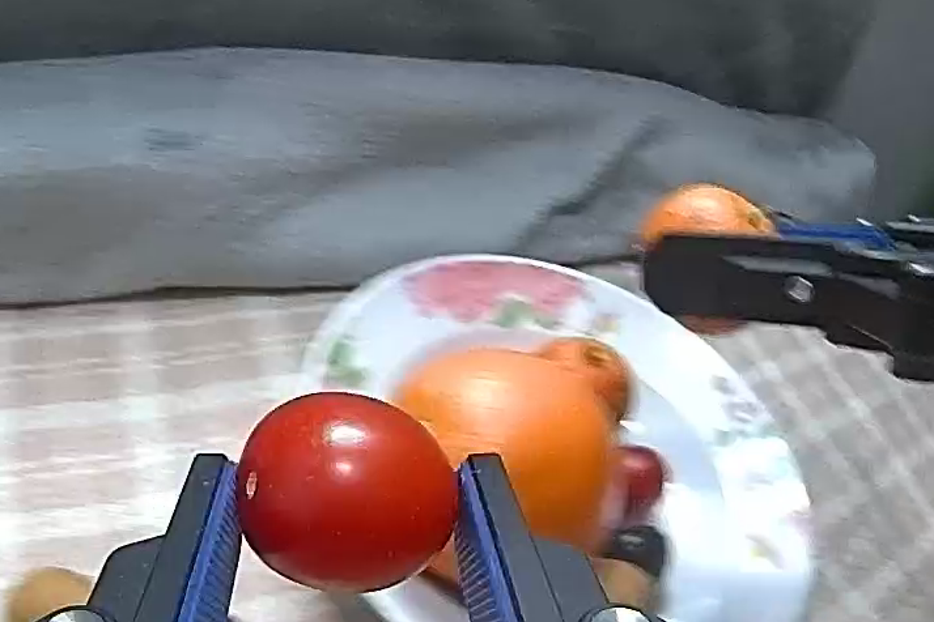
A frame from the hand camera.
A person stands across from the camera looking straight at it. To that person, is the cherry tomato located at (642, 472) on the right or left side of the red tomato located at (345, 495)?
left
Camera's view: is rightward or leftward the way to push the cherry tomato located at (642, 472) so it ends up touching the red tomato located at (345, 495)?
leftward
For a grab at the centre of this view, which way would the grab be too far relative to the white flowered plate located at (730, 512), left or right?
left
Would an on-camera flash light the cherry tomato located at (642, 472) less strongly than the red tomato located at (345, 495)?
yes
